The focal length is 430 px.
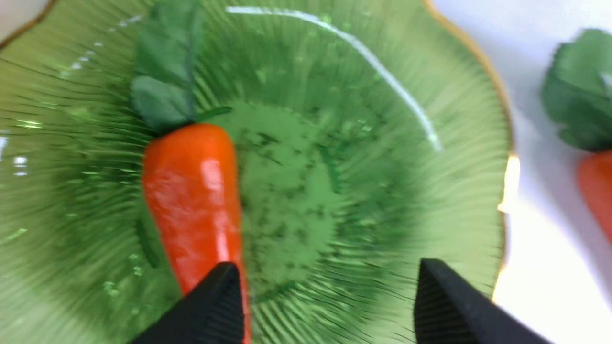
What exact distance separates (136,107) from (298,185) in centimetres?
8.1

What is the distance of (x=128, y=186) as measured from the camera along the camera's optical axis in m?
0.209

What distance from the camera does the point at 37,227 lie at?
19.3 cm

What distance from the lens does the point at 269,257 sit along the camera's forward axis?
0.701 ft

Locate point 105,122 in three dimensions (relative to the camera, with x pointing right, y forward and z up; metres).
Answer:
(-0.094, 0.196, 0.026)

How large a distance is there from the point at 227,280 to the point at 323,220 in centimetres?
11.5

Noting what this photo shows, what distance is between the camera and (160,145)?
18.1 centimetres

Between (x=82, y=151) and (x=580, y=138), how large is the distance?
238mm

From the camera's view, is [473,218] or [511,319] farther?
[473,218]

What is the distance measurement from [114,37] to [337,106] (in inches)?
4.04

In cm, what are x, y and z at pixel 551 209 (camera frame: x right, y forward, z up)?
(11.7, 21.7, -1.5)

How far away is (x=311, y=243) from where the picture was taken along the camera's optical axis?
0.214m

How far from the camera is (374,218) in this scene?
214 millimetres

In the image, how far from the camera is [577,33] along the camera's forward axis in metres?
0.216

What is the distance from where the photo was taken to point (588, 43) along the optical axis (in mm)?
212

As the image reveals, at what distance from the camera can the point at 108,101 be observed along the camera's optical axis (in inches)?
7.59

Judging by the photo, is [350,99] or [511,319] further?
[350,99]

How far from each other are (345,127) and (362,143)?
11mm

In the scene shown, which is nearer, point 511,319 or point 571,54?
point 511,319

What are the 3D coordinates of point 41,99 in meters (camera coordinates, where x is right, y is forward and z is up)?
(-0.114, 0.181, 0.033)

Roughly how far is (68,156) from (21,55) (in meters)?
0.045
